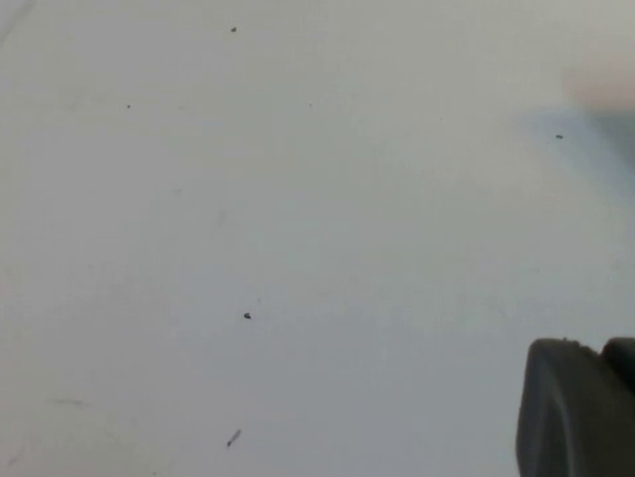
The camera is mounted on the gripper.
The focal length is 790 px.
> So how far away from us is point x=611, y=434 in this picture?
Its depth is about 8.3 centimetres.
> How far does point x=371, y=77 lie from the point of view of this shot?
About 40.1 centimetres.
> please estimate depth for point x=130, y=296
Depth: 30.2 centimetres.
